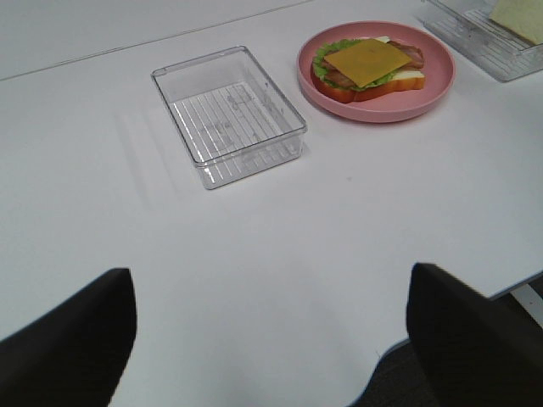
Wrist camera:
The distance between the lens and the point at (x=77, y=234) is 0.44 m.
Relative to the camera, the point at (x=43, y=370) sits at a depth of 0.07 m.
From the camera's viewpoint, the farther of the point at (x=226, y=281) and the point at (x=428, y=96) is the point at (x=428, y=96).
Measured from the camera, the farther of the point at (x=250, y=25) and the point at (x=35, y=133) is the point at (x=250, y=25).
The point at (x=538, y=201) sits 0.44 m from the camera.
